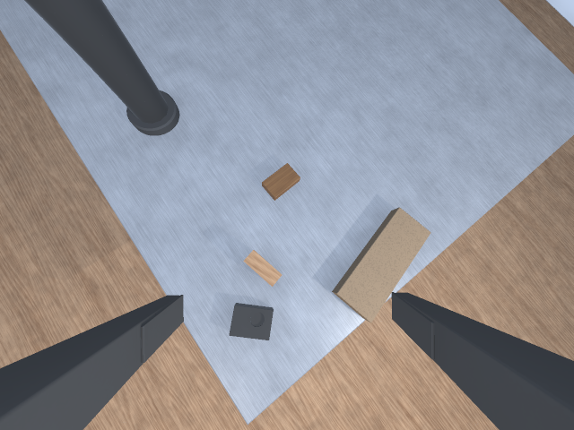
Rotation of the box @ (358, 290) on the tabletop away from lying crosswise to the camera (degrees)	50
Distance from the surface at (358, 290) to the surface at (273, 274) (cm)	15
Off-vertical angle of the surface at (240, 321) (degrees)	90
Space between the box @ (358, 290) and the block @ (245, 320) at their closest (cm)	11
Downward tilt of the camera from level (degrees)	77
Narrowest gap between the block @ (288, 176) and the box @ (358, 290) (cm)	18
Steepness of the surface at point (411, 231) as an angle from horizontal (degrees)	0
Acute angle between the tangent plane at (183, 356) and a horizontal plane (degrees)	0
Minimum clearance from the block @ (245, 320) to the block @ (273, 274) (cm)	4
